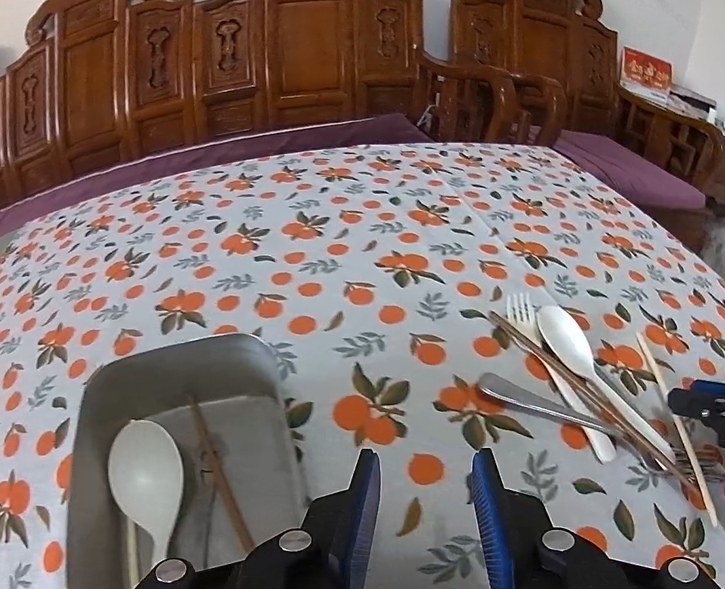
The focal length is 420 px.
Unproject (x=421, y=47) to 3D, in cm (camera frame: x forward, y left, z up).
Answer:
(116.9, -15.5, 80.2)

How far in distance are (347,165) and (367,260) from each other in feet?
0.860

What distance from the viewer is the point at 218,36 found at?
41.22 inches

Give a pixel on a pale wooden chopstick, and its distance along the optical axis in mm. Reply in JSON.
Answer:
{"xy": [679, 425], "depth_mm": 224}

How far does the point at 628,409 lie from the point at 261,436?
24.7 centimetres

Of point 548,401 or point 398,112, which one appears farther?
point 398,112

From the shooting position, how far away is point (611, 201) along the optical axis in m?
0.546

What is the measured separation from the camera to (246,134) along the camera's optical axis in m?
1.188

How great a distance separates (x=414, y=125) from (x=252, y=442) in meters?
1.111

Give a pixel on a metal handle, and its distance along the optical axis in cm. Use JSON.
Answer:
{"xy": [524, 399], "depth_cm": 24.9}

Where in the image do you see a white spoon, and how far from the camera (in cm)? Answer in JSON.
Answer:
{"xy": [147, 473], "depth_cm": 19.4}

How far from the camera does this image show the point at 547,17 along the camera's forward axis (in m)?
1.165

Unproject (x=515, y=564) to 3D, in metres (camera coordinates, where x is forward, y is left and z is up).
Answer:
(0.064, -0.028, -0.052)

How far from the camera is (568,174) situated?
0.621 metres

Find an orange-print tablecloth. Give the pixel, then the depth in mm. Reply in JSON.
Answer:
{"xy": [361, 250], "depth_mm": 408}

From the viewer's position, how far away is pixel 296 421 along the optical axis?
252 millimetres

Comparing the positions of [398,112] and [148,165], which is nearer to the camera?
[148,165]

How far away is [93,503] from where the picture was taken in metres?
0.170

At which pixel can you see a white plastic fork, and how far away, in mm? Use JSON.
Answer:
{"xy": [521, 311], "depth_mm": 333}

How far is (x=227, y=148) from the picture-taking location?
106.4 cm

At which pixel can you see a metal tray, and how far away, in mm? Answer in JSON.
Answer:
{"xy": [184, 365], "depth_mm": 240}

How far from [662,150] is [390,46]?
0.977 meters

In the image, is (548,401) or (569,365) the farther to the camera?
(569,365)
